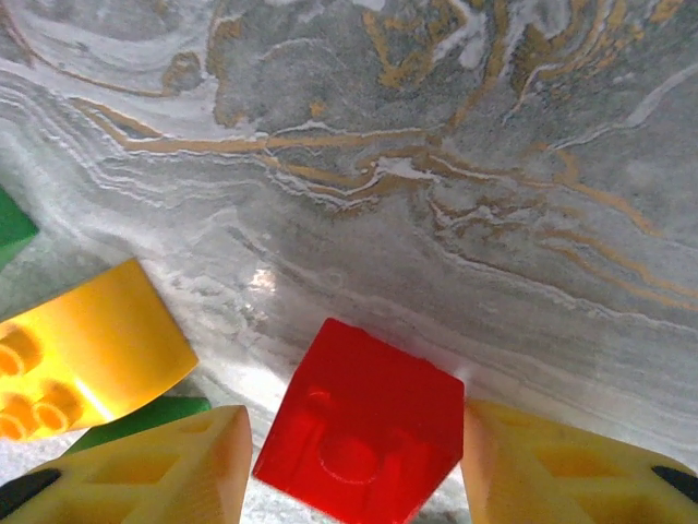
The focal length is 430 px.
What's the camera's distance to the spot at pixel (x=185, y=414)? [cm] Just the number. 11.2
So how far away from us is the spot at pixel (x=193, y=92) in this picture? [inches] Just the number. 3.2
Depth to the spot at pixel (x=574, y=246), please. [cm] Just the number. 7.6
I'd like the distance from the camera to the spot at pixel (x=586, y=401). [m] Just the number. 0.088
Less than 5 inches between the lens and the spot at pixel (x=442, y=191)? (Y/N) Y
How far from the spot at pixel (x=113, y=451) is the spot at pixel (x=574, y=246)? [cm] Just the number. 8.7
